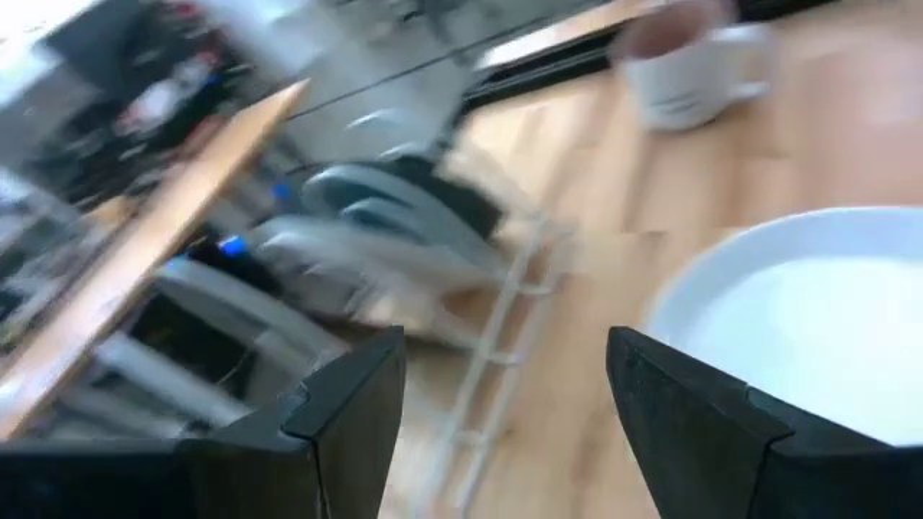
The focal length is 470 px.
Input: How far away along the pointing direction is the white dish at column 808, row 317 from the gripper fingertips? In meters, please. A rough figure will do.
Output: ~0.17 metres
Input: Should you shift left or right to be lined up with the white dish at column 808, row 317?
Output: right
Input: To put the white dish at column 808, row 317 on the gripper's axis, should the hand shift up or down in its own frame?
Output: down
